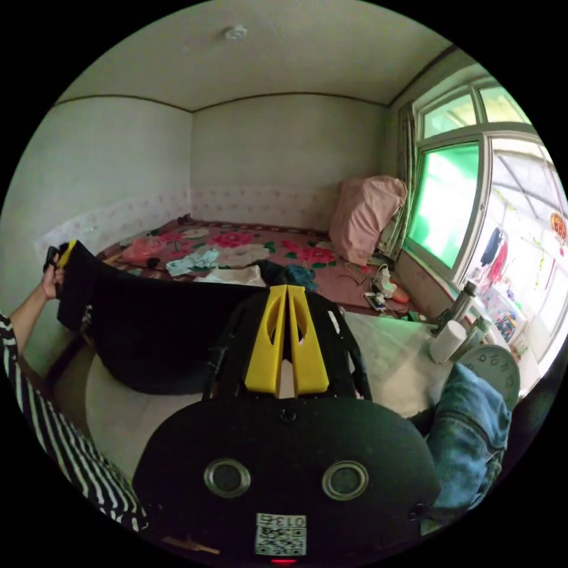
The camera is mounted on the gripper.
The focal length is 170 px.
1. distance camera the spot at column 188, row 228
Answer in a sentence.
The estimated depth of the spot at column 188, row 228 from the camera is 2495 millimetres.
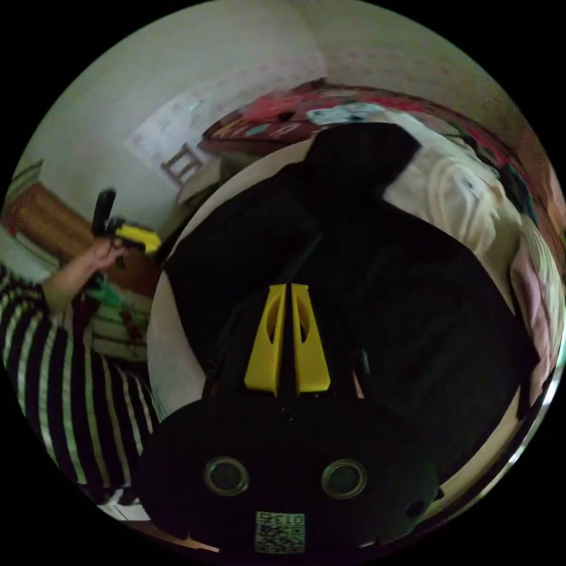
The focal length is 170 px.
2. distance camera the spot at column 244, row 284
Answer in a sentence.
The estimated depth of the spot at column 244, row 284 from the camera is 306 millimetres.
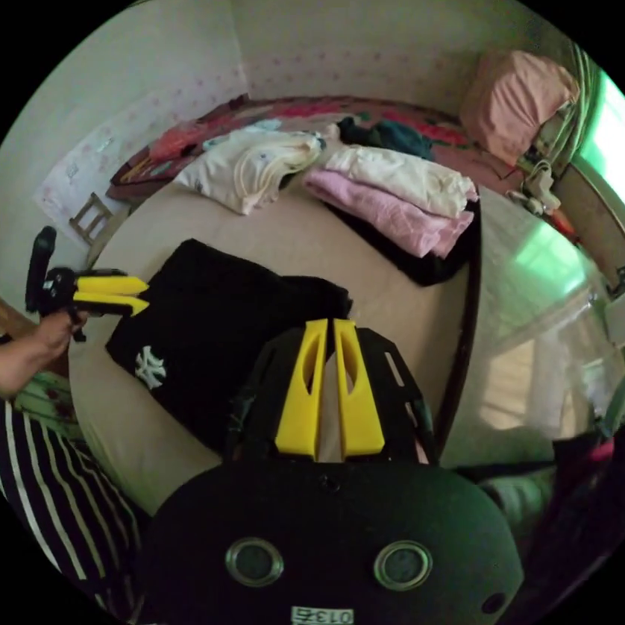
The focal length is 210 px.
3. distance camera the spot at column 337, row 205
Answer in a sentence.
The estimated depth of the spot at column 337, row 205 from the camera is 416 millimetres.
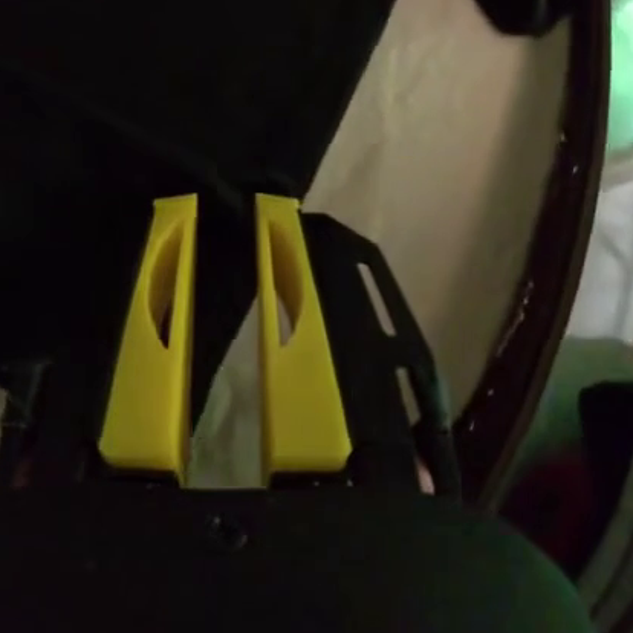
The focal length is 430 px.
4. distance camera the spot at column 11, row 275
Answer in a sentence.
The estimated depth of the spot at column 11, row 275 from the camera is 193 millimetres.
